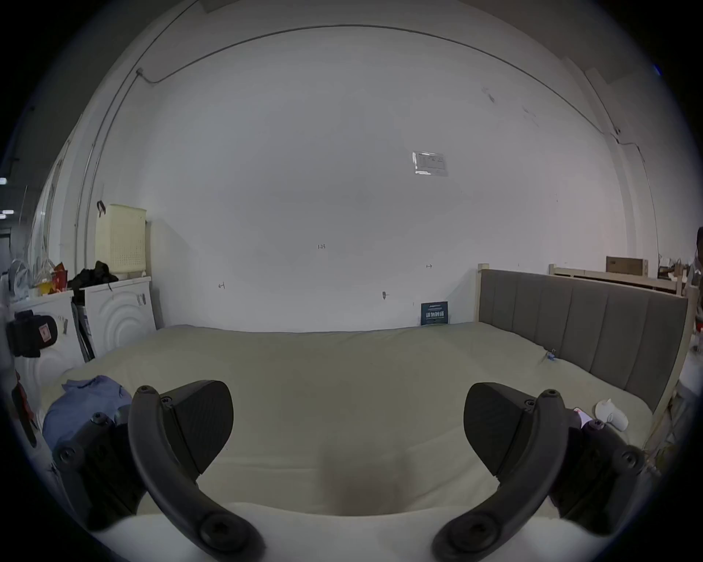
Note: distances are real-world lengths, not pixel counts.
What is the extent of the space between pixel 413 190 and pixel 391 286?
58.3 cm

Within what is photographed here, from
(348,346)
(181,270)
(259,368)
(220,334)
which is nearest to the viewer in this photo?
(259,368)

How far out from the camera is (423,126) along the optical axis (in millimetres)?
1073

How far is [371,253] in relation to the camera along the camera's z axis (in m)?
1.14

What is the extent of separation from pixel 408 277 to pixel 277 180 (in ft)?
3.12

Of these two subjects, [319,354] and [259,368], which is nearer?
[259,368]

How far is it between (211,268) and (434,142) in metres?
1.63

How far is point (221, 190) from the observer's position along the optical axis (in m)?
1.07

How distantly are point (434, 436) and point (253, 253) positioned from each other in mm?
1179

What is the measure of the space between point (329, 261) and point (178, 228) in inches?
43.47

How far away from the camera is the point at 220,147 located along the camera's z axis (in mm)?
1036

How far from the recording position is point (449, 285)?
1.17 m

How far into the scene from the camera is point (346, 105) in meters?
1.04

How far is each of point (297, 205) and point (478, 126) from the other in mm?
1450

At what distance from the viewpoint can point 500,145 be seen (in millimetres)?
1093

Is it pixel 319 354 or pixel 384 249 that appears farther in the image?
pixel 384 249

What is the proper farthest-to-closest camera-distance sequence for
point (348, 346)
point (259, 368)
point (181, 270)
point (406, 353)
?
point (181, 270) → point (348, 346) → point (406, 353) → point (259, 368)

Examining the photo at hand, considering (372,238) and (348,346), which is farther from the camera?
(372,238)

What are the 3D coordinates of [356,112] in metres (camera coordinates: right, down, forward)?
(0.033, -1.085, 1.053)

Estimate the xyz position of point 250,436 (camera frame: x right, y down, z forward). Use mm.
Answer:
(-228, 350, 349)

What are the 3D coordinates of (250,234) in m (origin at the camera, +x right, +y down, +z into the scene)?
(-0.588, -0.274, 1.102)

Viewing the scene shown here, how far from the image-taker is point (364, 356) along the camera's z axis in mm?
781

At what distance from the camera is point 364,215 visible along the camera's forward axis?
1.12 metres
